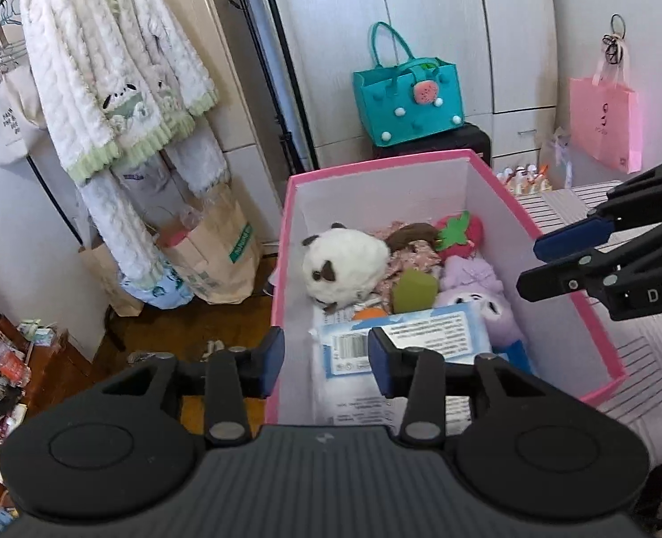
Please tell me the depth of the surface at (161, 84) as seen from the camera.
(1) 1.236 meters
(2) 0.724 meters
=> 2
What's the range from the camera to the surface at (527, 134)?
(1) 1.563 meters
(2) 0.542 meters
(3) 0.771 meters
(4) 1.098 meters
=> 4
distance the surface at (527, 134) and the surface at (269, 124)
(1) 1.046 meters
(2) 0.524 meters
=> 1
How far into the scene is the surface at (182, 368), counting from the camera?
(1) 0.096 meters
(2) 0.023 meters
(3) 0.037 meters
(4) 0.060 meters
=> 1
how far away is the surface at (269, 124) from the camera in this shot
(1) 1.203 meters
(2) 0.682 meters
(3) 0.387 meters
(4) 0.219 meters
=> 1
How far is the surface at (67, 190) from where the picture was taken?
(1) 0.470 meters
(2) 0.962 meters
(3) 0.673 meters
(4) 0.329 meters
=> 2
